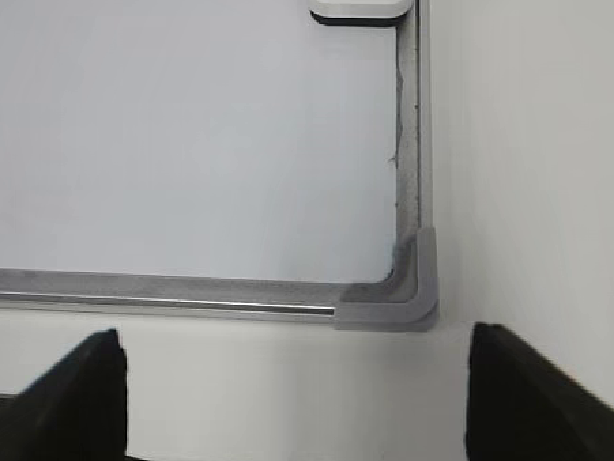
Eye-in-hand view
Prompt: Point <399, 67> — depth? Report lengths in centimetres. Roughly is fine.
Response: Roughly 35 cm.

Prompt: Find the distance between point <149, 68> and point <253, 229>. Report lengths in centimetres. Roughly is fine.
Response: They're about 11 cm apart.

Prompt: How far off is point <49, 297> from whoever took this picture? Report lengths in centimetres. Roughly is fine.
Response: I'd estimate 31 cm.

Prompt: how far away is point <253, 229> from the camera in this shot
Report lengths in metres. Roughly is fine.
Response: Somewhere near 0.32 m.

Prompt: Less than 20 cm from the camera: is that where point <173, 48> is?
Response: nope

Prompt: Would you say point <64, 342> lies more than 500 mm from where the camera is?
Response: nope

